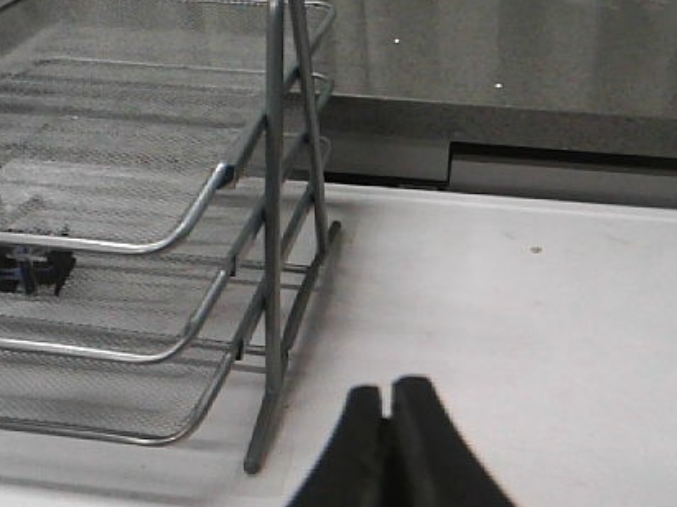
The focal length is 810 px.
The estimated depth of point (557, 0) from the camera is 1.003 m.
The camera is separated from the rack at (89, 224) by 0.430 m.
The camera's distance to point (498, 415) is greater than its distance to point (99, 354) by 0.100 m.
